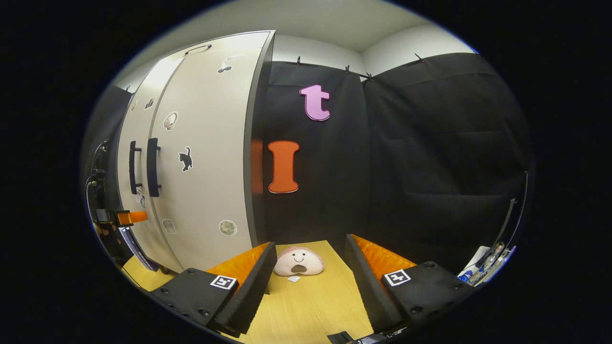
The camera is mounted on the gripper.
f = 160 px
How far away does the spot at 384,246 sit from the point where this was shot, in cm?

83.2 centimeters, roughly.

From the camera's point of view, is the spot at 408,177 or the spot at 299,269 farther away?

The farther one is the spot at 408,177.

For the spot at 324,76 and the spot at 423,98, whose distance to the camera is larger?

The spot at 324,76, it's more distant.

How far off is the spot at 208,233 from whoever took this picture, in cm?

That's 31.3 centimeters.

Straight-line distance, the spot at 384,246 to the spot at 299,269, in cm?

About 62.3 centimeters.

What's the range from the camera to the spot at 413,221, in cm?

68.2 centimeters.

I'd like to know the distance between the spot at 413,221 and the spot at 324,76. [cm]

~123.1 centimeters

